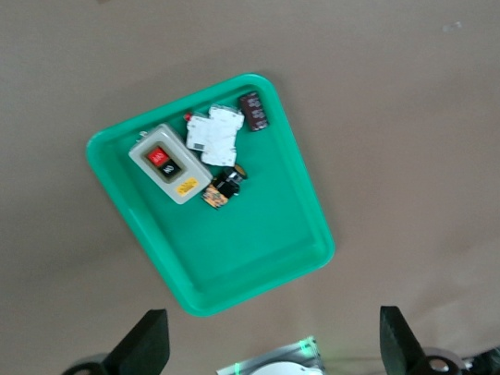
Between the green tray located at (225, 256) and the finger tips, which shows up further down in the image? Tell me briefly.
The finger tips are further down in the image.
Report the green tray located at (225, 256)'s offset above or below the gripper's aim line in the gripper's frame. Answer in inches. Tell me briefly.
Move the gripper 3.9 inches down.
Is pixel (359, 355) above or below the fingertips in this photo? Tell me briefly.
Pixel (359, 355) appears below the fingertips in the photo.
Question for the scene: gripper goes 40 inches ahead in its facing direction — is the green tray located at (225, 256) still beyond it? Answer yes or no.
no
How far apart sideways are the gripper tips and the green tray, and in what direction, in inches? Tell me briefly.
4.4 inches left, approximately.
